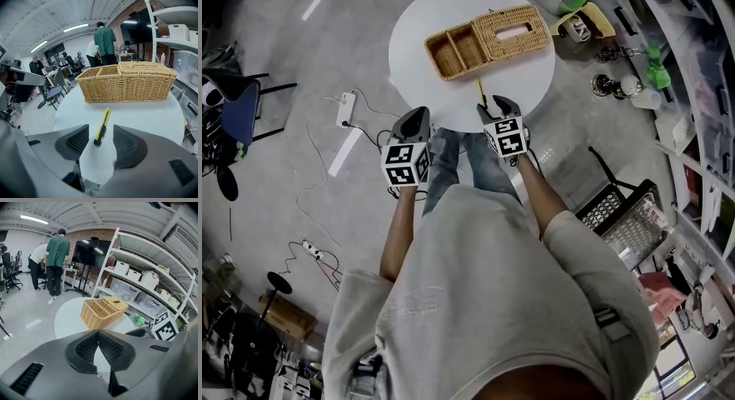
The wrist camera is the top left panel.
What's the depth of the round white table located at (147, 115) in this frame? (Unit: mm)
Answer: It's 123 mm away.
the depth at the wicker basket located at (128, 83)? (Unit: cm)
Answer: 13.6 cm, roughly.
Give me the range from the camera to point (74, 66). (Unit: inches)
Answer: Estimated at 82.4 in.
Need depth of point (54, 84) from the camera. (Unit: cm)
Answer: Somewhere near 195.9 cm.
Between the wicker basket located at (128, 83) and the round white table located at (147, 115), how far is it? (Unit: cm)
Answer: It's about 10.0 cm.
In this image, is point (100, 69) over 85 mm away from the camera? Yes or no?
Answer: yes
